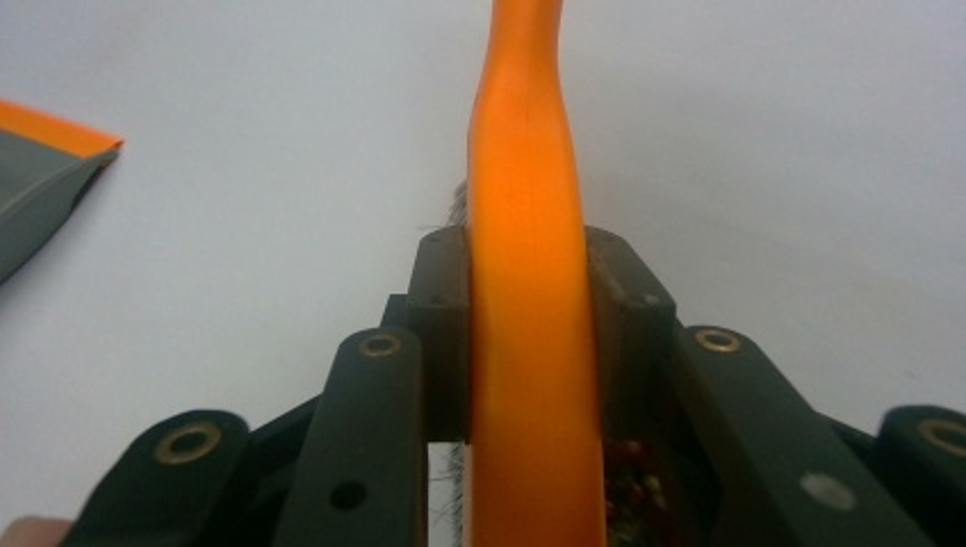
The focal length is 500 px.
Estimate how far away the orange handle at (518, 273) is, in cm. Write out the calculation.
Actual size ≈ 1.9 cm
Edge pixels: (473, 274), (586, 273)
Size in pixels = √((586 − 473)² + (274 − 273)²) = 113 px
Depth = focal length × actual size / size in pixels = 500 × 1.9 / 113 = 8.4 cm
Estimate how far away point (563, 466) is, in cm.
7.5
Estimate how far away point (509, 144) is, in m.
0.085
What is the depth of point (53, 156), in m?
0.228
